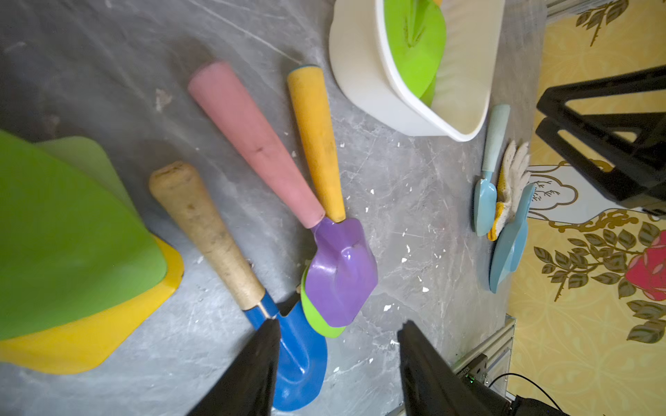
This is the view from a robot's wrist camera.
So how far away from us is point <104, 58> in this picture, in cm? That's 11.0 centimeters.
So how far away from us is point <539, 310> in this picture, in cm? That's 56.9 centimeters.
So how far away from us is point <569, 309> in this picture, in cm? That's 52.9 centimeters.
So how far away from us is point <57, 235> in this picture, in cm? That's 8.7 centimeters.
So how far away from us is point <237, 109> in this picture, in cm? That's 12.4 centimeters.
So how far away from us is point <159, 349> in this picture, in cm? That's 13.3 centimeters.
